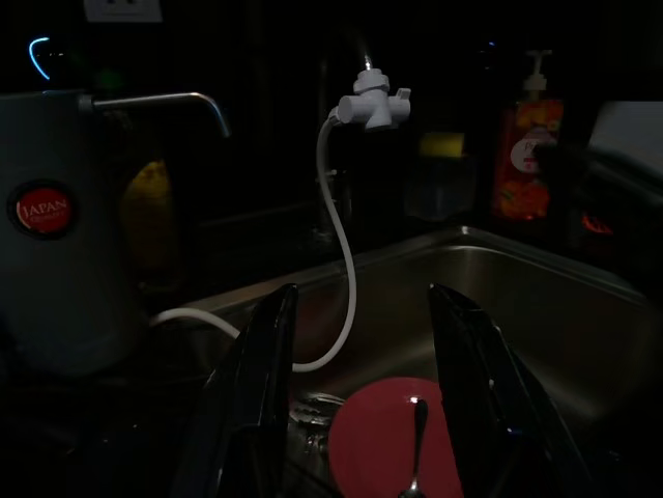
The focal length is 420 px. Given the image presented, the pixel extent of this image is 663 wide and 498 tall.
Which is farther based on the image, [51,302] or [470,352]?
[51,302]

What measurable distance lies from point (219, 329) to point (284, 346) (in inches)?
17.38

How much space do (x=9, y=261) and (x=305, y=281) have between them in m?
0.35

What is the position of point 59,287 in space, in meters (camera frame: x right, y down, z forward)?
(-0.230, 0.032, 0.345)

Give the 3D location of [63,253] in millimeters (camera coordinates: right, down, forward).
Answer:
(-222, 3, 338)

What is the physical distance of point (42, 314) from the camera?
0.35m

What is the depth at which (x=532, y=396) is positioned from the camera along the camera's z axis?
6.9 centimetres

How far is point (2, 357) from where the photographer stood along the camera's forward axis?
360mm

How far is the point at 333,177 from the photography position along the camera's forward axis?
60.1 cm

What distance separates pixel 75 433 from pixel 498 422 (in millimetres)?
356

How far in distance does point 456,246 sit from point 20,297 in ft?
1.97

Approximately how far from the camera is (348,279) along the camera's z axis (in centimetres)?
61.2

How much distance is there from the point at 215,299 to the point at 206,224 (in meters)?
0.13

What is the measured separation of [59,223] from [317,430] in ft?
1.39

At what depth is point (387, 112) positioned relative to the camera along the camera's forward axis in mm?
439

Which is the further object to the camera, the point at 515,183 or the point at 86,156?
the point at 515,183

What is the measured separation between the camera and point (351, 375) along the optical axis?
65.1 cm

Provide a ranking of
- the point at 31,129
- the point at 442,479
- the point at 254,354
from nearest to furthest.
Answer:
the point at 254,354 → the point at 31,129 → the point at 442,479

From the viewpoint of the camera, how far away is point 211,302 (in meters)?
0.53

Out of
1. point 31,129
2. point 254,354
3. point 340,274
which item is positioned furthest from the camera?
point 340,274

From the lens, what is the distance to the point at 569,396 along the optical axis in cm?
60.6

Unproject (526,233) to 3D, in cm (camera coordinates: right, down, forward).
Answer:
(32.4, -2.6, 67.4)

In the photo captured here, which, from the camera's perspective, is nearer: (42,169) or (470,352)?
(470,352)
